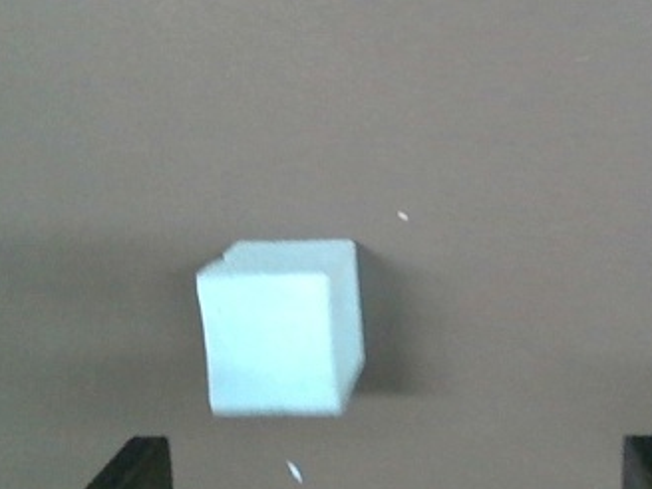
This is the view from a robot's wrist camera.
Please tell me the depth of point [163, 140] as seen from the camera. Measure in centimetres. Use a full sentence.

Along the camera's viewing axis, point [163, 140] is 38.5 centimetres out.

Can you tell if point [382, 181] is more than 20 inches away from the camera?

no

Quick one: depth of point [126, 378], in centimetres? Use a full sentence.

The distance from the camera to point [126, 378] is 42.3 centimetres.

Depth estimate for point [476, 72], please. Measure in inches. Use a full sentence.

In camera coordinates, point [476, 72] has a depth of 13.7 inches.

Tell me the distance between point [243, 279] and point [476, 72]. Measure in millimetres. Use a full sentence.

The Euclidean distance from point [243, 279] to point [476, 72] measures 140 millimetres.

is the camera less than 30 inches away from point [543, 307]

yes

